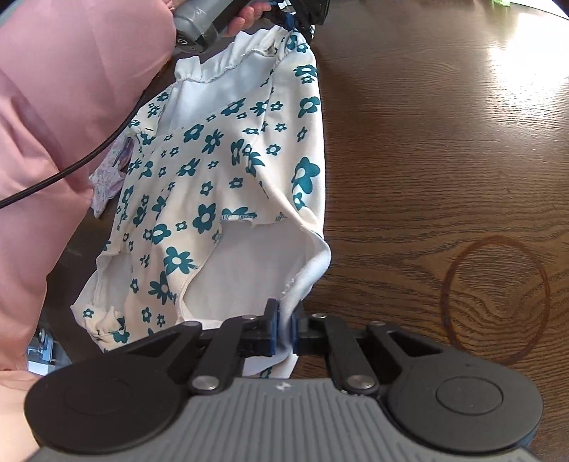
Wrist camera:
### Distance from camera to the floral garment at pixel 227,170 minus distance to pixel 268,242: what is it?
1. 7.5 inches
2. 1.0 inches
3. 3.9 inches
4. 2.0 inches
4. 2.0 inches

### How far does the floral garment at pixel 227,170 sit from pixel 335,304?
1. 16.6 inches
2. 26.9 inches
3. 6.3 inches
4. 10.2 inches
3. 6.3 inches

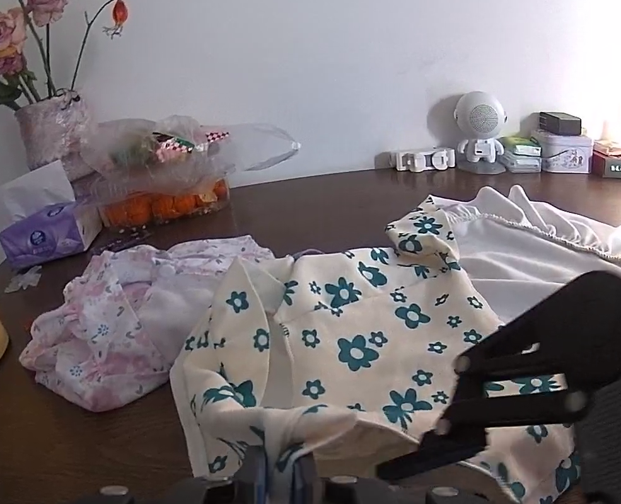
### Distance from camera to pixel 492,194 minus distance to the pink floral garment at pixel 127,333: what is it?
1. 40.8 inches
2. 9.4 inches
3. 25.0 inches
4. 15.3 inches
2. 9.4 inches

### How far does the pink floral garment at pixel 127,333 sit from pixel 278,239?
1. 4.9 inches
2. 22.8 inches
3. 10.5 inches
4. 2.2 inches
3. 10.5 inches

